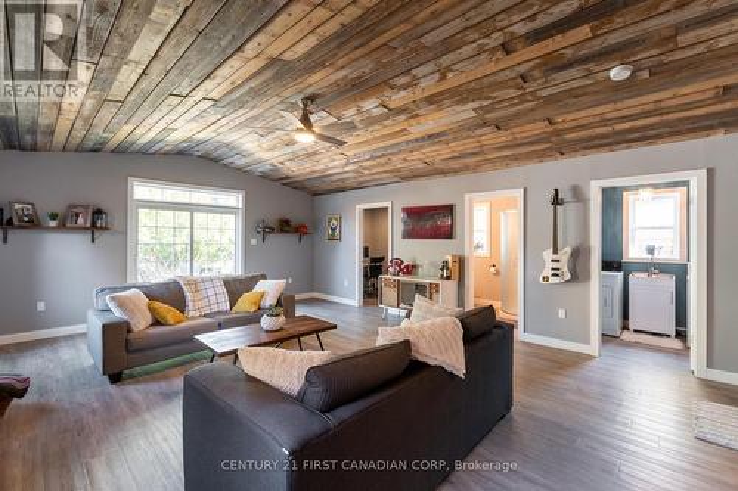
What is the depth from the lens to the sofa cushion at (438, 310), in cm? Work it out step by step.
Edge pixels: (414, 296), (461, 311)
Physical span parallel to the image plane ≈ 36.9 cm
Span in pixels = √((461 − 414)² + (311 − 296)²) = 49 px
Focal length ≈ 350 px
Depth = focal length × physical span ÷ span in pixels = 350 × 36.9 ÷ 49 = 263.6 cm
